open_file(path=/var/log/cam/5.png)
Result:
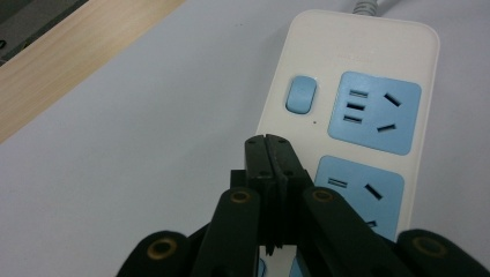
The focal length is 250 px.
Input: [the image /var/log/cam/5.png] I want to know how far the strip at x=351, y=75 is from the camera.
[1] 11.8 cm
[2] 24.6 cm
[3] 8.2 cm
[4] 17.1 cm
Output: 1
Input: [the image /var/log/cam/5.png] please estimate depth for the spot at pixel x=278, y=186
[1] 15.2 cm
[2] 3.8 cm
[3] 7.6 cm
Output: 3
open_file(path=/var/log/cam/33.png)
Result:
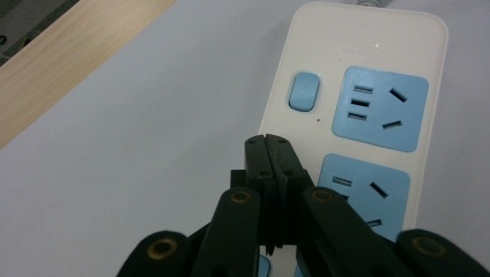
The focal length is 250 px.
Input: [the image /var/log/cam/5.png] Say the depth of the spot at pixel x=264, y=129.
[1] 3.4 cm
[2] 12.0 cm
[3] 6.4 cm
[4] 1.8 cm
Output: 2
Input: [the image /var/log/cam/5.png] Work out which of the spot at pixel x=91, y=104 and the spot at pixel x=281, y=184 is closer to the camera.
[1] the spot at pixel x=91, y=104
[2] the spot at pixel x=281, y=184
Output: 2
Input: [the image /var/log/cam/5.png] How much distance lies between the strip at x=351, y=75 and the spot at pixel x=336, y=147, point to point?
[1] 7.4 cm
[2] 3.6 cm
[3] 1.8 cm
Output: 2
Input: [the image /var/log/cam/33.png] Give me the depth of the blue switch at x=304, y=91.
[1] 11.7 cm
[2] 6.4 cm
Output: 1
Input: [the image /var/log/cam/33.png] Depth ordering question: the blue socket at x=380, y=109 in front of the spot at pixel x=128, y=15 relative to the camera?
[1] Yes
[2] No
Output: 1
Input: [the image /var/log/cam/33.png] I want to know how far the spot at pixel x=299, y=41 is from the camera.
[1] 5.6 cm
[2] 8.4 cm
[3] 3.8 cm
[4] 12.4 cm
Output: 4
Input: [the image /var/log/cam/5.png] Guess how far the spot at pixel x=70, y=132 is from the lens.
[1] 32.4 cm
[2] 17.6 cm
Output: 2
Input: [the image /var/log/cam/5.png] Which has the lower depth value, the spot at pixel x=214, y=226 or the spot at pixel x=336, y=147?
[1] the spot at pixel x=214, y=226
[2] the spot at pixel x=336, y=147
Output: 1
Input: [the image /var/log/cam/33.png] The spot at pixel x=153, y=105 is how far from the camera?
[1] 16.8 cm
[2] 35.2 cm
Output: 1
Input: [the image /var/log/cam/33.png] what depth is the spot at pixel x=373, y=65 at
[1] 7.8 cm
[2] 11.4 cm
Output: 2
